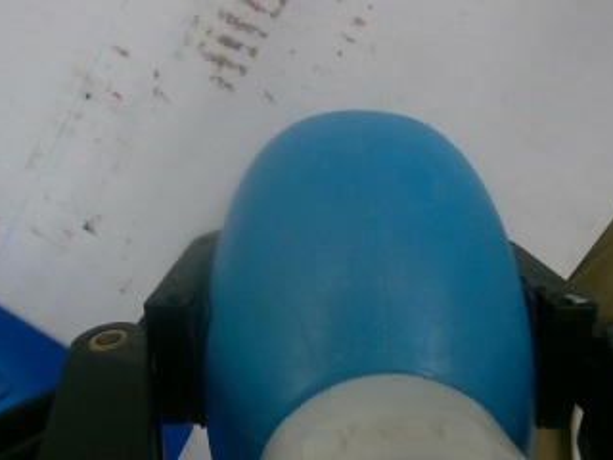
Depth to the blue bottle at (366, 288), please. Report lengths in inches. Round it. Roughly 3 inches
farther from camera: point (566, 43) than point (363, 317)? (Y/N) Y
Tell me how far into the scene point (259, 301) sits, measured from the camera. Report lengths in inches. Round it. Roughly 3 inches
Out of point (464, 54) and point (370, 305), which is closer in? Point (370, 305)
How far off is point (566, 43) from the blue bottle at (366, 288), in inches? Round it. Roughly 9 inches
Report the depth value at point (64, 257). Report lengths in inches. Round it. Roughly 10 inches
